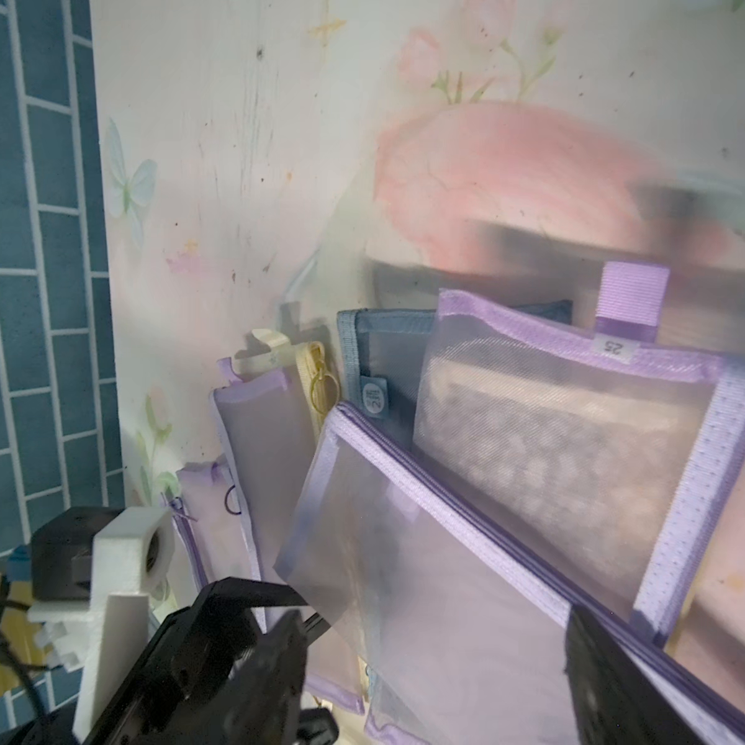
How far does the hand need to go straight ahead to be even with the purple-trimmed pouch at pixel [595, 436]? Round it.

Depth-wise, along the approach, the purple-trimmed pouch at pixel [595, 436] lies in front of the fingers by 0.07 meters.

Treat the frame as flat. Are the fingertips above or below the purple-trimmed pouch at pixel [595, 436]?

In the frame, the fingertips are below the purple-trimmed pouch at pixel [595, 436].

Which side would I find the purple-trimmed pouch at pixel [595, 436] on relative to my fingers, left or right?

The purple-trimmed pouch at pixel [595, 436] lies to the gripper's right.

